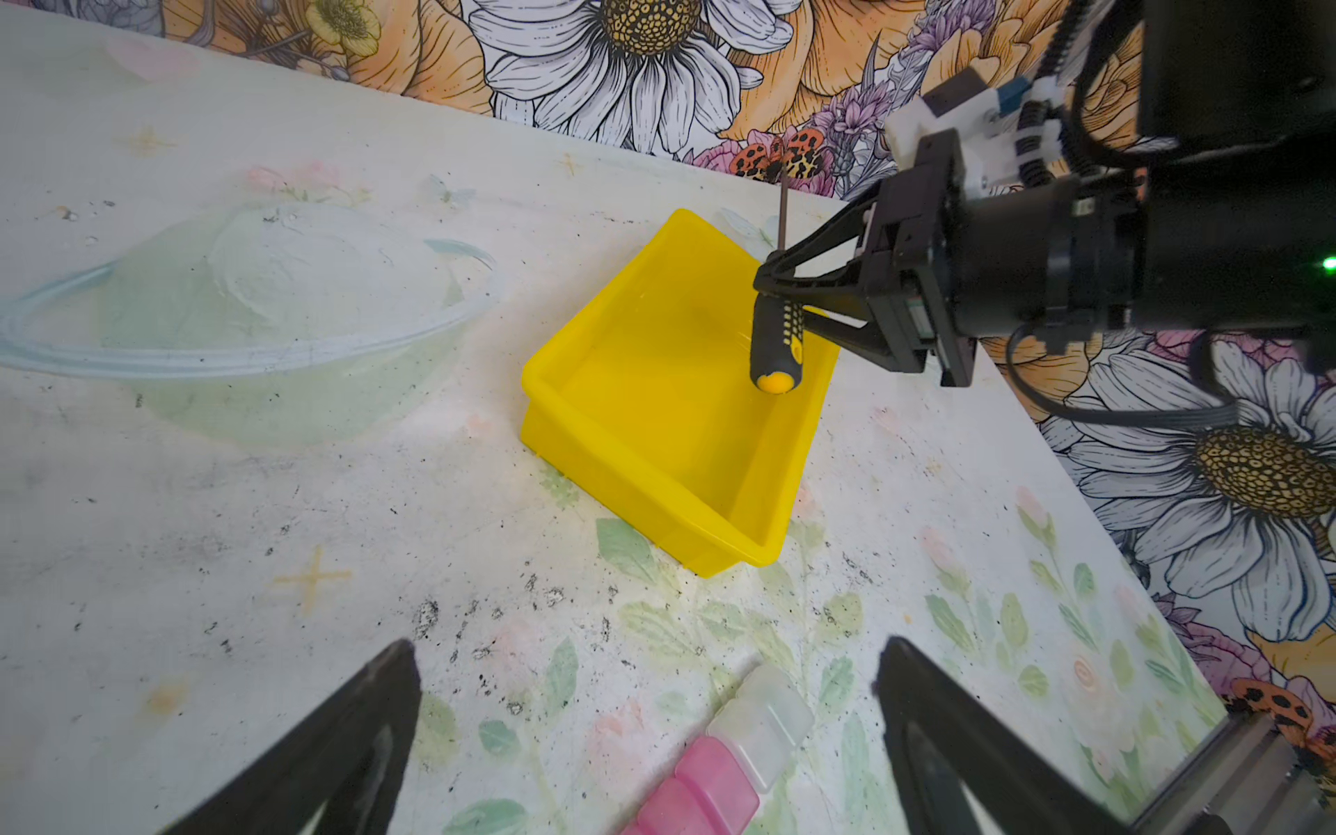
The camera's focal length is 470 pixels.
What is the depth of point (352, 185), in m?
0.37
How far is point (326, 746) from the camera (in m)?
0.07
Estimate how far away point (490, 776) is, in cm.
22.3
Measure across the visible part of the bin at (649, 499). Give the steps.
Actual size ~ 17.4 cm
Opposite edges: (584, 309), (802, 475)
Size in pixels = sqrt((802 - 584)**2 + (475 - 309)**2) = 274 px
